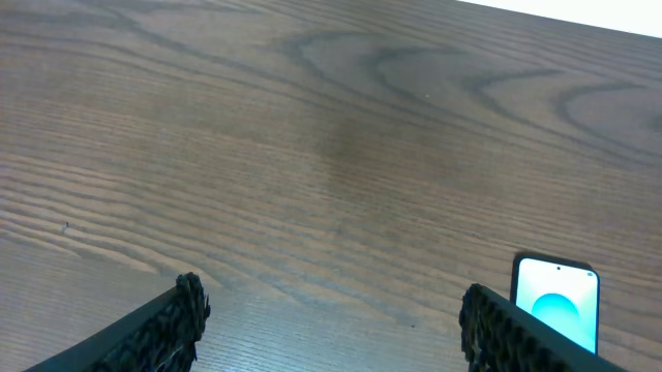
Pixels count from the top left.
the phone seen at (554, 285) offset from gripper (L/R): 20 centimeters to the right
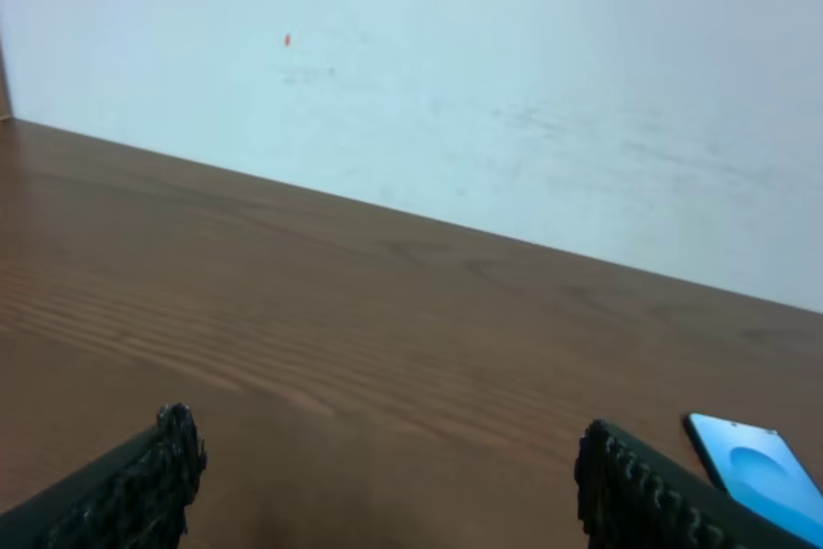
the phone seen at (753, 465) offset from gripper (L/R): 26 centimeters to the right
